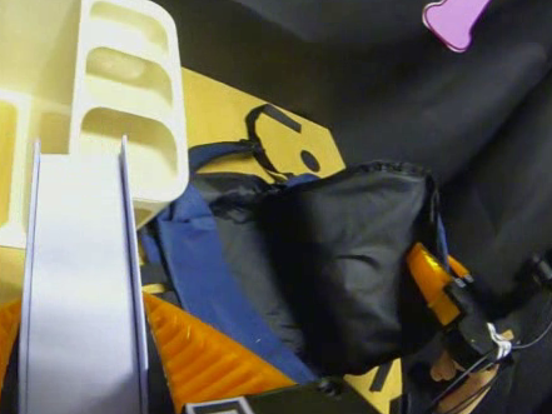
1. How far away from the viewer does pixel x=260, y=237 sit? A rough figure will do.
~0.52 meters
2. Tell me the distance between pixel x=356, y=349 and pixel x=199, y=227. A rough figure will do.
~0.26 meters
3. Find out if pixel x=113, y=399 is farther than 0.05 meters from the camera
Yes
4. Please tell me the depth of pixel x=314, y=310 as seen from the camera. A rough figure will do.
~0.48 meters
